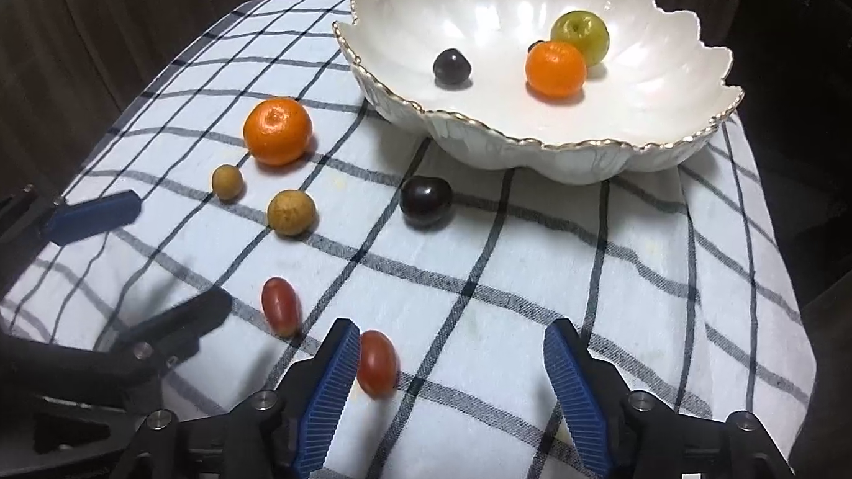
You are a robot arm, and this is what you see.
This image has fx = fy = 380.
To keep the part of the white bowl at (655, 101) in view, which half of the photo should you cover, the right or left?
Left
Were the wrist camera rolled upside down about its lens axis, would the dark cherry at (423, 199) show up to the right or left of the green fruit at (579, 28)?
Right
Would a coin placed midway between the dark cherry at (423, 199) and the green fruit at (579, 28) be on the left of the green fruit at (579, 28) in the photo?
Yes
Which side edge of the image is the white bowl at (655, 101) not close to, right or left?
Left
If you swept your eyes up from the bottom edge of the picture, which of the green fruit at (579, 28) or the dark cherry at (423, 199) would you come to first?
The dark cherry
